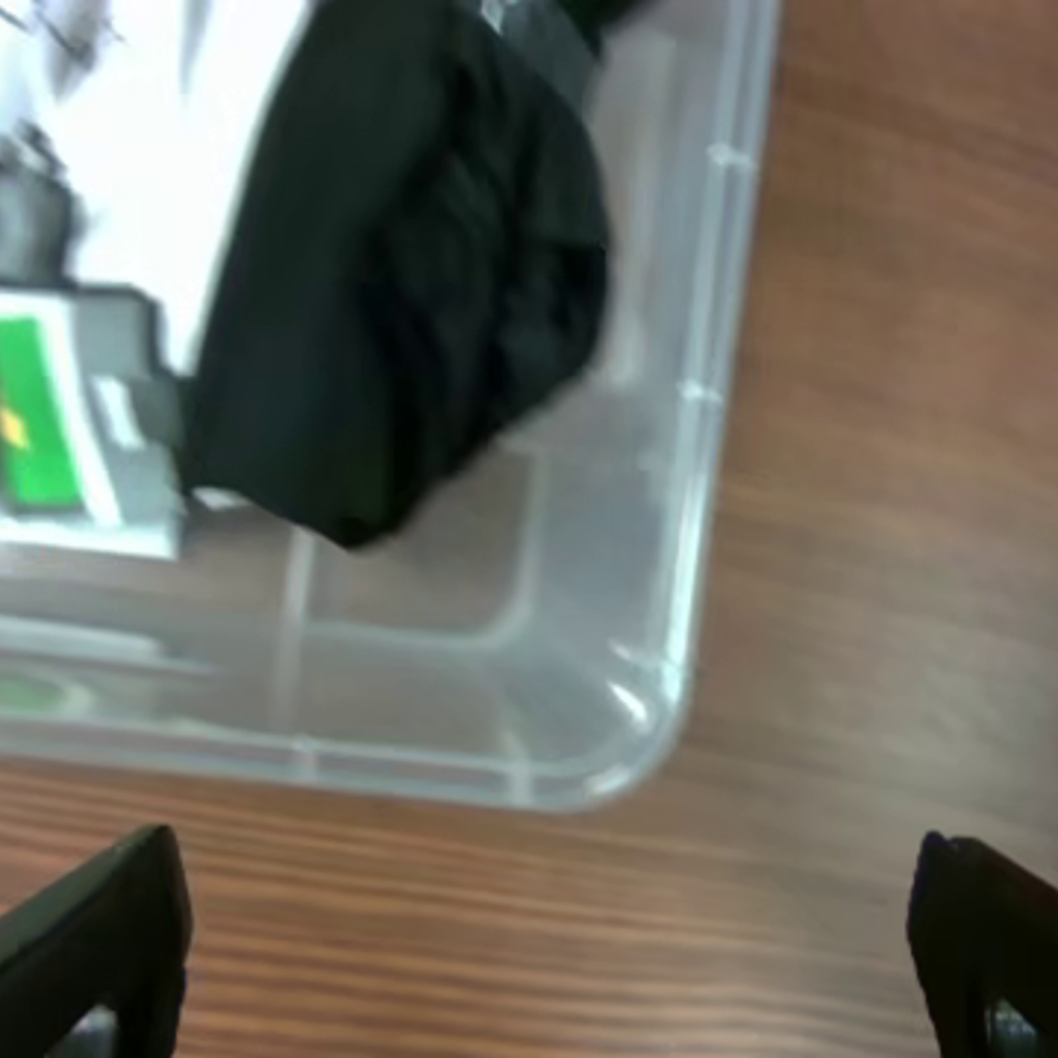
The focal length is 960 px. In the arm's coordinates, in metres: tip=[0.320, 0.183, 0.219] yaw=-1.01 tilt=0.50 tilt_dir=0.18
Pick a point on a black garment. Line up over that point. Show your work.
Black garment: at (409, 307)
Going straight down, the gripper lands at: (441, 651)
Gap right in the picture ~ -0.014 m
Gap up in the picture ~ 0.083 m
Picture right, in the arm's axes = (cos(yaw), sin(yaw)) = (cos(-1.01), sin(-1.01)) = (0.532, -0.847)
Picture up, in the arm's axes = (-sin(yaw), cos(yaw)) = (0.847, 0.532)
Move = gap right * picture right + gap up * picture up = -0.014 * (0.532, -0.847) + 0.083 * (0.847, 0.532) = (0.063, 0.056) m
New position = tip + move = (0.320, 0.183) + (0.063, 0.056) = (0.383, 0.239) m
Length of the move = sqrt(0.063**2 + 0.056**2) = 0.084 m
Lined up before moving (within 0.02 m)? 0.084 >= 0.02, so no
